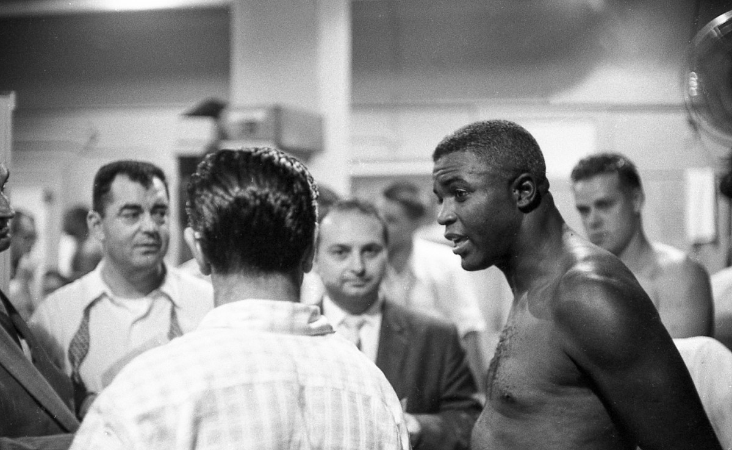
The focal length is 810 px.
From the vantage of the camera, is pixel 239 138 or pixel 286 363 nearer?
pixel 286 363

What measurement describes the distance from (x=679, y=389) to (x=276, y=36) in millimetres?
3790

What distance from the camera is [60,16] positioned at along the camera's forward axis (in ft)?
22.2

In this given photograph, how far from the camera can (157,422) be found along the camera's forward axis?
1.06 metres

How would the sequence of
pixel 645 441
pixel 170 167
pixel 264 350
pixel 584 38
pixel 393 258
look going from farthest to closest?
pixel 170 167
pixel 584 38
pixel 393 258
pixel 645 441
pixel 264 350

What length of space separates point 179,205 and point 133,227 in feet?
8.35

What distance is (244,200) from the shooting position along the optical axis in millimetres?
1172

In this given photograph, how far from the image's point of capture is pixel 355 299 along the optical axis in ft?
7.94

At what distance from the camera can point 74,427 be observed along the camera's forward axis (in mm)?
1800

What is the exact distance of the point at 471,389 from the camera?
7.65ft

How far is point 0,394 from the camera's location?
66.3 inches

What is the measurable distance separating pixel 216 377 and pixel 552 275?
0.81 m

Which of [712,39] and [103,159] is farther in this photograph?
[103,159]

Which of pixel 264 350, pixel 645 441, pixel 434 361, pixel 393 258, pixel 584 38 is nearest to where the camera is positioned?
pixel 264 350

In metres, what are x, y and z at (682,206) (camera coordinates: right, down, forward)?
(2.19, -0.13, 5.60)

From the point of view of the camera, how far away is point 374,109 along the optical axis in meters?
6.05

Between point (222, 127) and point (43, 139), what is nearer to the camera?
point (222, 127)

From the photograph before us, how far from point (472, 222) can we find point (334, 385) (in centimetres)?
64

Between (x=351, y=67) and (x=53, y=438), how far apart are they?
4.78m

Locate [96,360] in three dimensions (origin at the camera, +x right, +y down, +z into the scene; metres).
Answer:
(-0.74, 0.37, 2.22)

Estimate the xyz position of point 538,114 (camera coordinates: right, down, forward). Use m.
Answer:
(0.69, -0.44, 3.24)

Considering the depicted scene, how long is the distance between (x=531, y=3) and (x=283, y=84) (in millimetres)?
2138

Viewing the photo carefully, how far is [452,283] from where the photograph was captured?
3875 millimetres
